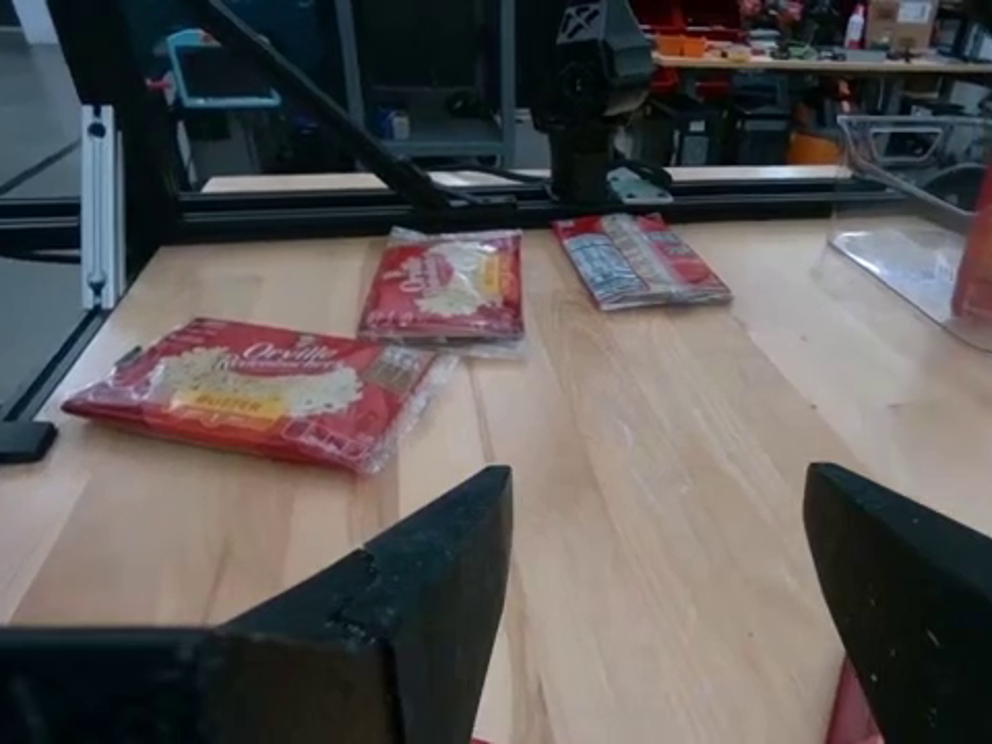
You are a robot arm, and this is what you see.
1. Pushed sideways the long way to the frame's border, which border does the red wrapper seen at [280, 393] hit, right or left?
Right.
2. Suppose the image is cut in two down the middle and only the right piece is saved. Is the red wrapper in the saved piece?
No.
